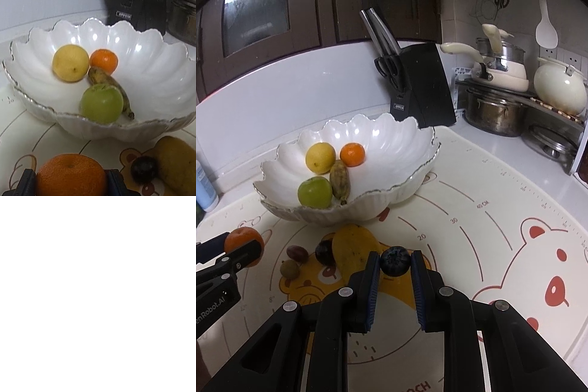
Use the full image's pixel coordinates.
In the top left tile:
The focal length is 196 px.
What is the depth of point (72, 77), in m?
0.270
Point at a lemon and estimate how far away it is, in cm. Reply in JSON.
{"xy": [71, 63], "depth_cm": 25.8}
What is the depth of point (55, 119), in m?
0.178
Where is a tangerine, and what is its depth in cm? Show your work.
Location: (104, 61)
Edge pixels: (91, 54), (117, 66)
Apparent size = √((117 − 91)² + (66 − 54)²) = 29 px
Real size ≈ 4.4 cm
Depth = focal length × real size ÷ apparent size = 196 × 4.4 ÷ 29 = 29.7 cm
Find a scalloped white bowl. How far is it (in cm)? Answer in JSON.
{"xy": [169, 86], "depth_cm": 27.9}
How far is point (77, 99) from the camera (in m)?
0.266
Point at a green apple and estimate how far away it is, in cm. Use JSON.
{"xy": [101, 103], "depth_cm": 20.3}
